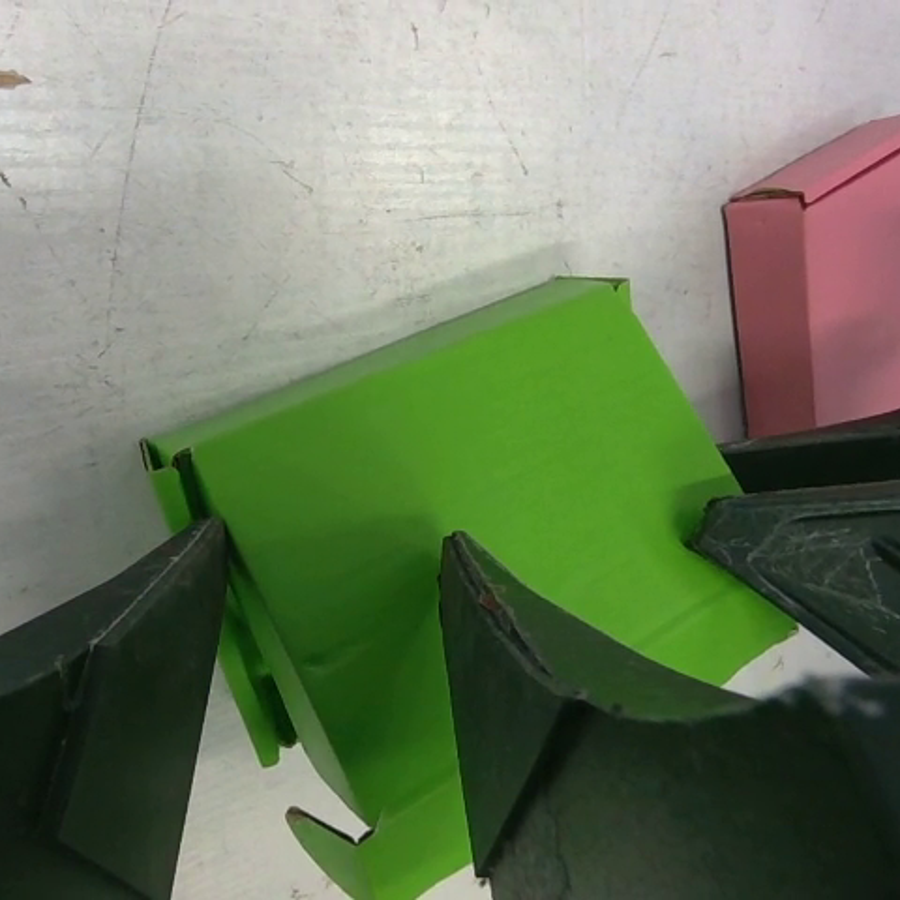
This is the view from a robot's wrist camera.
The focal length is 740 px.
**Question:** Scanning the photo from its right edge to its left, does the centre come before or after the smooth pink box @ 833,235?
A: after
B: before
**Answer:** A

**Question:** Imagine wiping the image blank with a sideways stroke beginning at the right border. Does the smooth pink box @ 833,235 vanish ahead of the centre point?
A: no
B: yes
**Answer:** B

